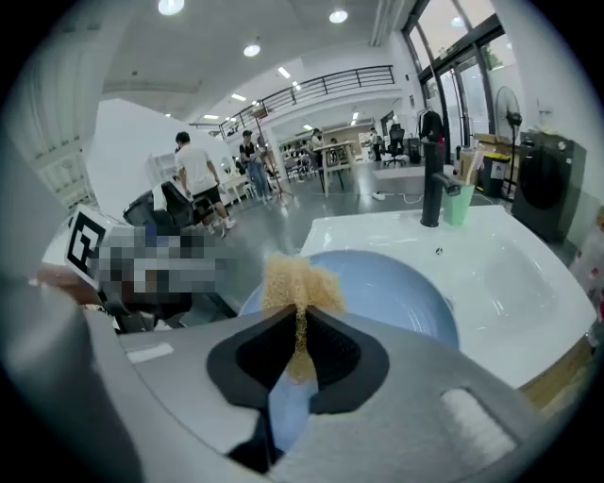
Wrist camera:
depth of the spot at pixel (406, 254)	24 cm
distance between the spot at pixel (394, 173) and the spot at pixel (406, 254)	307 cm
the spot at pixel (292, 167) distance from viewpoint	446 cm
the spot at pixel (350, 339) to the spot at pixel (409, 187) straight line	235 cm
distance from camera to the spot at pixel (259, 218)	224 cm
